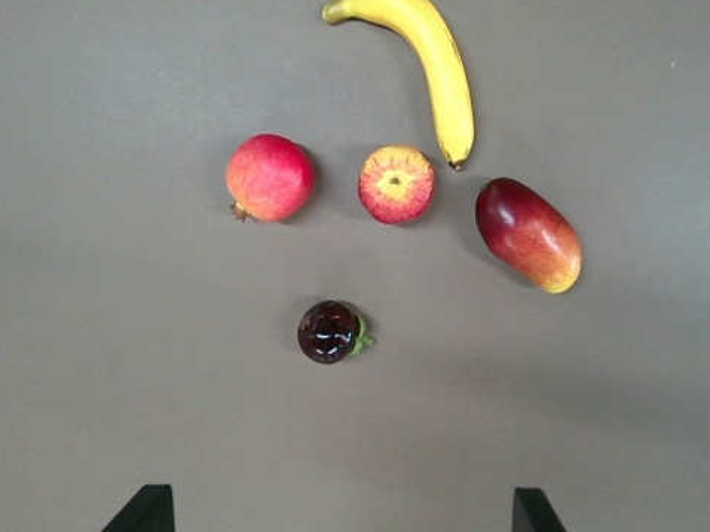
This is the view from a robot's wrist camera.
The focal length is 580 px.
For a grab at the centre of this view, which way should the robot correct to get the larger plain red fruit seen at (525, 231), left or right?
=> Right
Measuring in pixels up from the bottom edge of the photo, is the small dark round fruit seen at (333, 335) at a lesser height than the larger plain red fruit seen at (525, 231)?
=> Yes
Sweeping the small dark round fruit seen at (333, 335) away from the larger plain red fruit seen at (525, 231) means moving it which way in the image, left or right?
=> Left
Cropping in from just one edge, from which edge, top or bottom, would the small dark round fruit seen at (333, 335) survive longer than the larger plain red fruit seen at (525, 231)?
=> Top
